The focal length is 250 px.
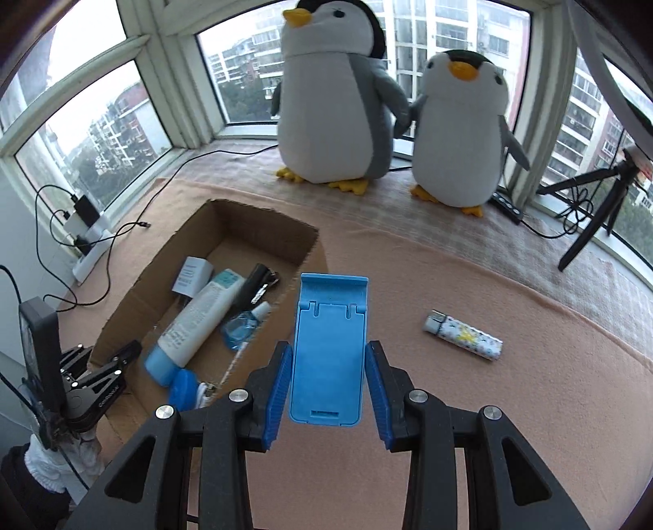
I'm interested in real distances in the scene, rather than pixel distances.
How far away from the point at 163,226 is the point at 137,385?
0.905ft

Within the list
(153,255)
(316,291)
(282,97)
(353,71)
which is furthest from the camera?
(153,255)

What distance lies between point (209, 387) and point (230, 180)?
0.358 meters

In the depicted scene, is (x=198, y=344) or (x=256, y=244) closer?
(x=198, y=344)

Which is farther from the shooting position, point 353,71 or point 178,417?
point 353,71

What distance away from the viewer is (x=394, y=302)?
24.4cm

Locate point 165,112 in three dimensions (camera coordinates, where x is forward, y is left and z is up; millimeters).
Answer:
(423, 408, 428)

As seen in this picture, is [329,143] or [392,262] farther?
[329,143]

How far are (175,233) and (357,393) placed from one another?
10.17 inches

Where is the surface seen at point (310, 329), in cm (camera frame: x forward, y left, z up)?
(12.0, 0.8, -2.2)

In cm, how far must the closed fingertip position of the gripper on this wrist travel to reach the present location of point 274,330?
7.8

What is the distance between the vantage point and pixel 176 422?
60 millimetres

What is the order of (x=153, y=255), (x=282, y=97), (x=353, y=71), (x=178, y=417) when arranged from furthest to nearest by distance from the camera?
(x=153, y=255)
(x=282, y=97)
(x=353, y=71)
(x=178, y=417)

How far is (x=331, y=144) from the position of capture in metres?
0.294

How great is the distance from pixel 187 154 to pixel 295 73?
43.7cm

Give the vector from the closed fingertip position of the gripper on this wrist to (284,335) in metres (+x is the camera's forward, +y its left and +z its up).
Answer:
(0.088, 0.039, -0.010)

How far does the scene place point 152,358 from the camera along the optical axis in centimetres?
19.9

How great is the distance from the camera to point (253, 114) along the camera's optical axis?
0.481 metres

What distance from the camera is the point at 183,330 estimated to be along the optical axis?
8.41 inches

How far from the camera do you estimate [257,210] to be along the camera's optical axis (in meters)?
0.248

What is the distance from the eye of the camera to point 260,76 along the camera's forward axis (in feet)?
1.260

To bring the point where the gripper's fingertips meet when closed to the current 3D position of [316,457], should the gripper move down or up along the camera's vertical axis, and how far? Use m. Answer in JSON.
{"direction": "down", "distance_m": 0.110}

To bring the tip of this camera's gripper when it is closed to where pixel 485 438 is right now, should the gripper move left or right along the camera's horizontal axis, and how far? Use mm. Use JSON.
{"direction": "right", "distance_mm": 45}

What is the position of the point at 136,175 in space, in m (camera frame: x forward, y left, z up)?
(0.455, 0.483, 0.272)

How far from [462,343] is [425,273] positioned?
87 millimetres

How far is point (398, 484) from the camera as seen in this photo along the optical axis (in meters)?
0.154

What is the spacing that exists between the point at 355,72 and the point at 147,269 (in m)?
0.329
